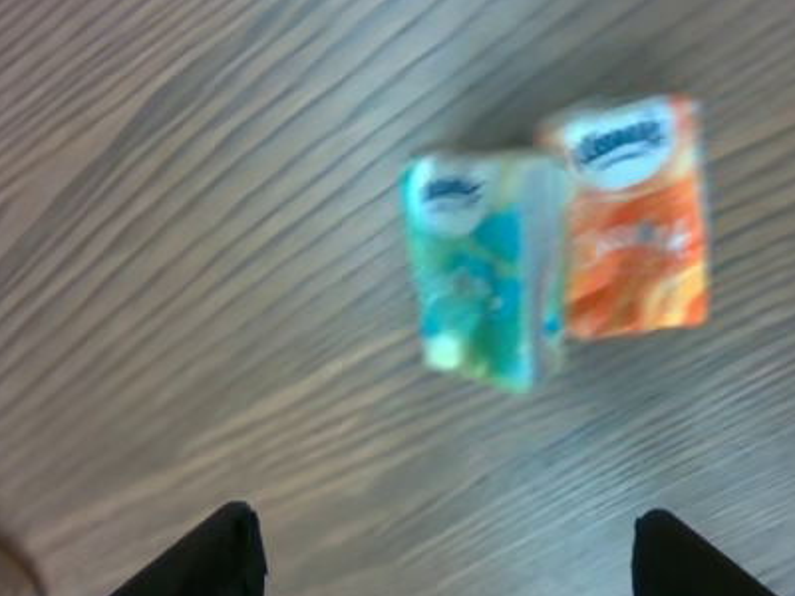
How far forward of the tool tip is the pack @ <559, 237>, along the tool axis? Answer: About 0.119 m, forward only.
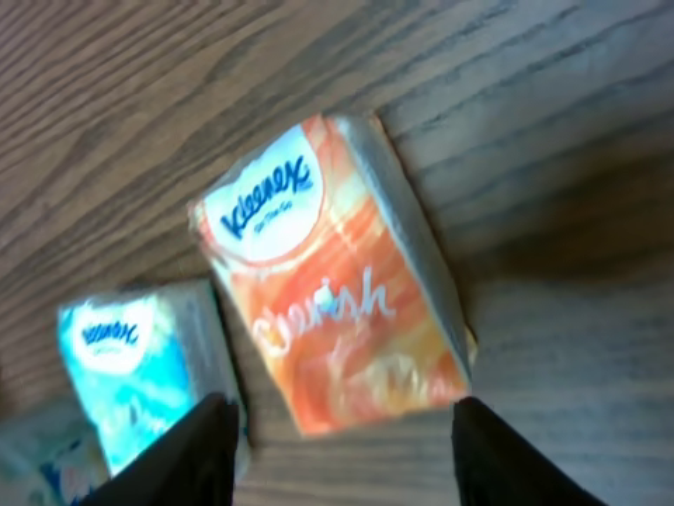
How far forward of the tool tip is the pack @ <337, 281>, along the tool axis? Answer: About 0.023 m, forward only.
